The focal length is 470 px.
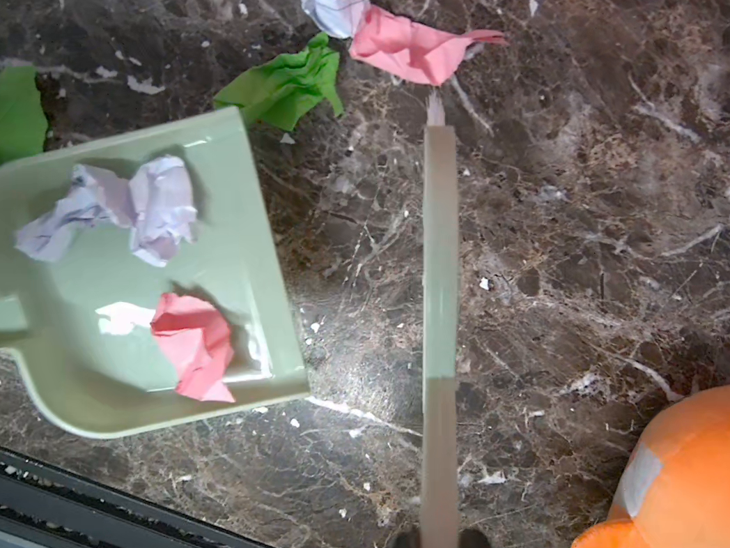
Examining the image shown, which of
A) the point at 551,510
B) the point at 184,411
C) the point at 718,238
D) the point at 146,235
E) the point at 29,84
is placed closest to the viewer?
the point at 146,235

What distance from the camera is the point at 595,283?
0.292 meters

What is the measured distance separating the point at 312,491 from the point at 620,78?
32.8cm

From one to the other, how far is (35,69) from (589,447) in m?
0.410

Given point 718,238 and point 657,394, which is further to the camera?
point 657,394

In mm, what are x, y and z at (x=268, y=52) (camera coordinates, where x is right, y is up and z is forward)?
(-54, 121, 291)

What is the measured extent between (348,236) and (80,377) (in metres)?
0.154

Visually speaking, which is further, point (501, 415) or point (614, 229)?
point (501, 415)

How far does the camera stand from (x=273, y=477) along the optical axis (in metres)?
0.341

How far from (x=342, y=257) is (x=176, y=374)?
0.114 meters

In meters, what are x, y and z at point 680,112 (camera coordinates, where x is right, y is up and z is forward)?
(0.197, 0.094, 0.269)

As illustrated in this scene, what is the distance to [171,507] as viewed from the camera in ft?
1.155

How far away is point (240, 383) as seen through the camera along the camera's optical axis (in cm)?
25.4

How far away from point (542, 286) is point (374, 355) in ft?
0.394

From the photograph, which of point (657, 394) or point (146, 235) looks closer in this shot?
point (146, 235)

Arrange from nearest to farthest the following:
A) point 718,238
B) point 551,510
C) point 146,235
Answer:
1. point 146,235
2. point 718,238
3. point 551,510

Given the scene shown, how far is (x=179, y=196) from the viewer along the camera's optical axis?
0.224 m

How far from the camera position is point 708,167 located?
272 millimetres

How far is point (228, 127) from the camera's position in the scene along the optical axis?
0.217 meters

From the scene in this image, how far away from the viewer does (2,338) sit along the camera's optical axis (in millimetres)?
231

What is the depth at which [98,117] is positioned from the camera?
0.309 meters

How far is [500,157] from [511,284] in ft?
0.250

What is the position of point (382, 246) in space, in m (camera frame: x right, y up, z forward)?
(0.014, 0.016, 0.304)
